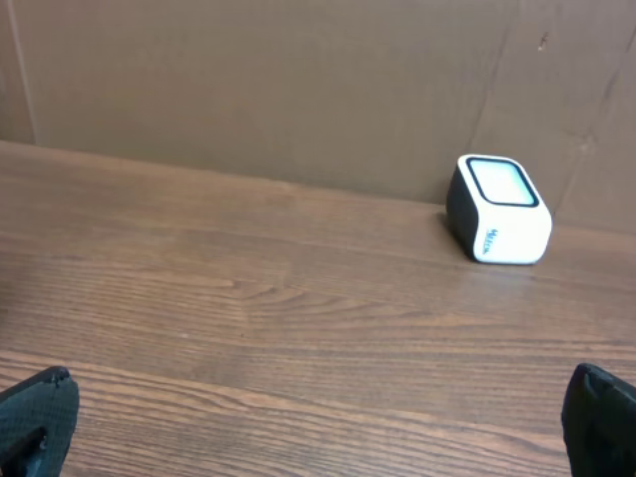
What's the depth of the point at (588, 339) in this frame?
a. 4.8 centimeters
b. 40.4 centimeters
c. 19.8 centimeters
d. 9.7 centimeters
b
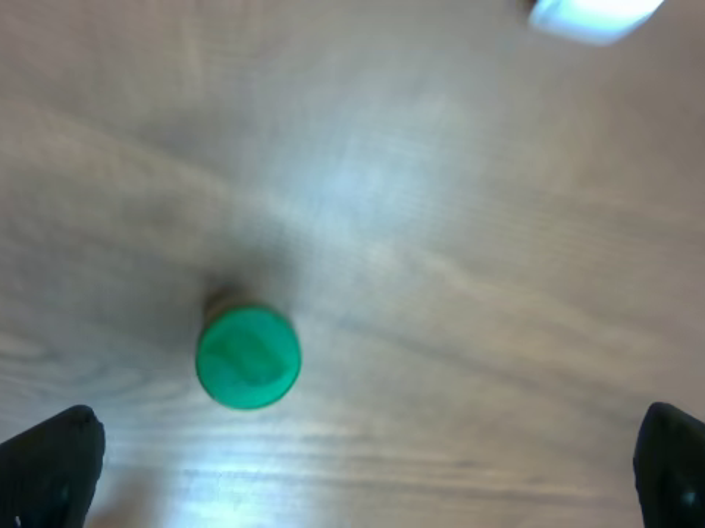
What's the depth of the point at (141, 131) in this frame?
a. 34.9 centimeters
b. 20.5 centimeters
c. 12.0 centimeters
a
